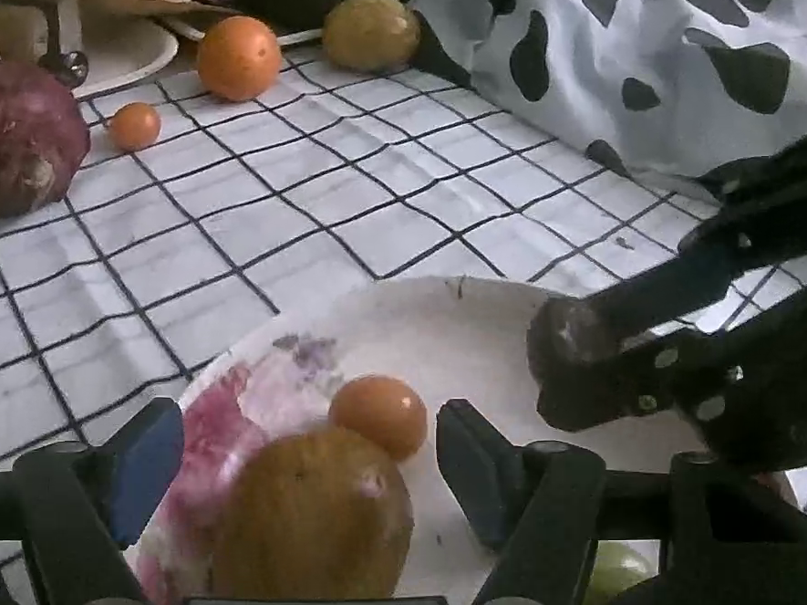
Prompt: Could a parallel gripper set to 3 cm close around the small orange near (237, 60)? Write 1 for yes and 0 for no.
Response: 0

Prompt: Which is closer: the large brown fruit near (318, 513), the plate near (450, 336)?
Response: The large brown fruit

